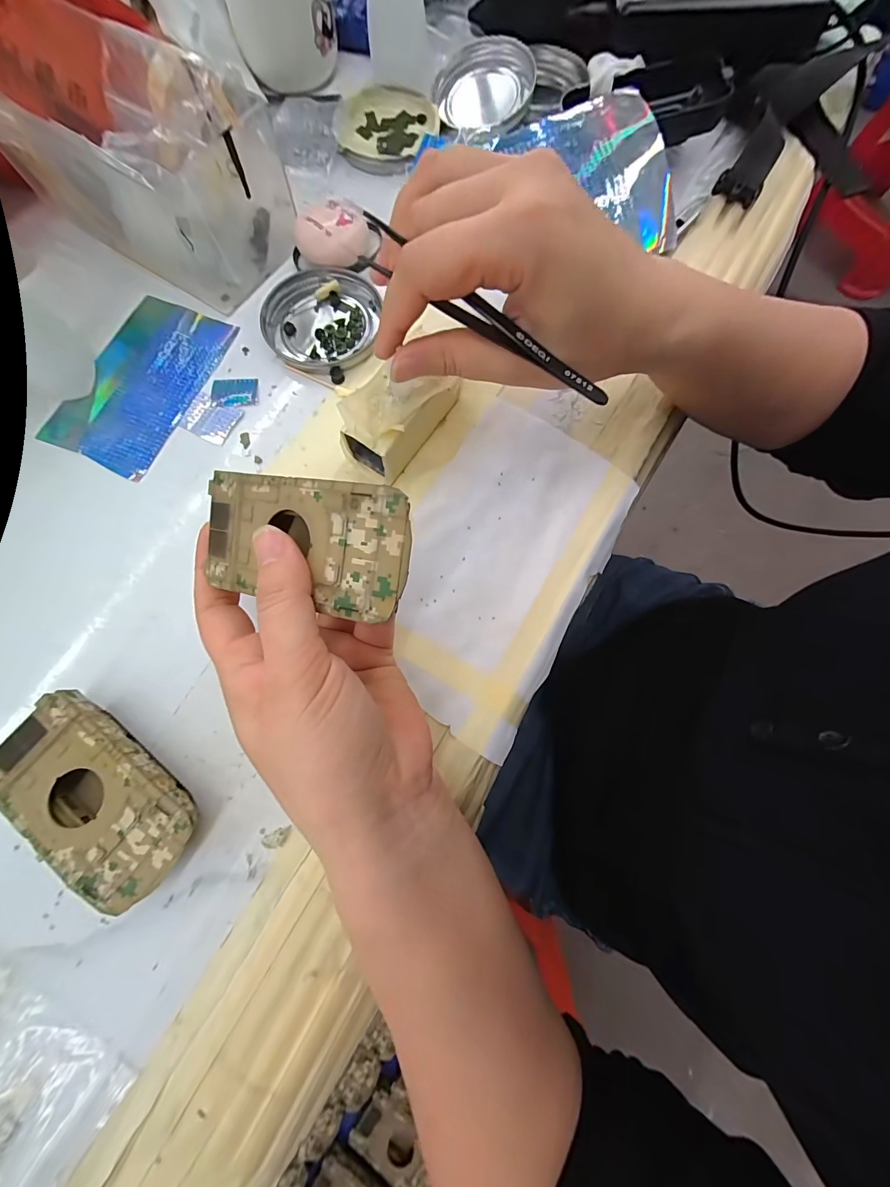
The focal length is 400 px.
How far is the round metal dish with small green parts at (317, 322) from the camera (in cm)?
26.7
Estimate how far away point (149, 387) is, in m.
0.255
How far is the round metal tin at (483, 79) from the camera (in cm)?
30.5
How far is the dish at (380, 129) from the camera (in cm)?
31.0
